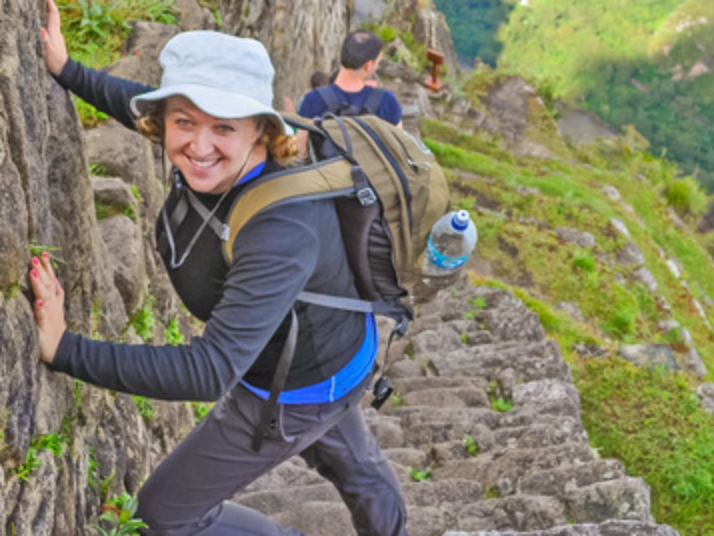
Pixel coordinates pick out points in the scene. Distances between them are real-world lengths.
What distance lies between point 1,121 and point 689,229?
2757 cm

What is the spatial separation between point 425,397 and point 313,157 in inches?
194

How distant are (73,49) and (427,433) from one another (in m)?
3.86

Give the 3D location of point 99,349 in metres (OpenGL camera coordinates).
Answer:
(-0.85, -0.26, -3.08)

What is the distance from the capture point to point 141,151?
5.69 m

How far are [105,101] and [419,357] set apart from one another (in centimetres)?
562

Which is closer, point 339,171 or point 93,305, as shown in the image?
point 339,171

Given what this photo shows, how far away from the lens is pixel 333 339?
347cm

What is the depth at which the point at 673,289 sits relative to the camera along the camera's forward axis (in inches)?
760

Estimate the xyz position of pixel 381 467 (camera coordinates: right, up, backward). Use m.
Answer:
(0.11, -0.89, -4.21)

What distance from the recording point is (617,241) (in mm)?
19699

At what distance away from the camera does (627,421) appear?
8073 mm

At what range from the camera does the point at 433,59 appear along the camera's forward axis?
2969 centimetres

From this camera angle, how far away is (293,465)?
6066 mm

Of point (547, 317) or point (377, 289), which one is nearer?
point (377, 289)

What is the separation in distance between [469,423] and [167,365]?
4.57 meters

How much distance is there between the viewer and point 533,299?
13.1 m

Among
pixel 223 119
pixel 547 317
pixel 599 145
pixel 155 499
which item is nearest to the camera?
pixel 223 119

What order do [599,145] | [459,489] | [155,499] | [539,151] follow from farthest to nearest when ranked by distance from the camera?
[599,145] > [539,151] > [459,489] > [155,499]

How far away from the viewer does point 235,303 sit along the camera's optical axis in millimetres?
2915

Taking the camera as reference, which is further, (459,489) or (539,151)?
(539,151)

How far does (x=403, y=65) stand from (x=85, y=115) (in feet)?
71.1

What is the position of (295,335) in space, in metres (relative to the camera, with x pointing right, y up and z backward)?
(-0.22, -0.23, -3.28)
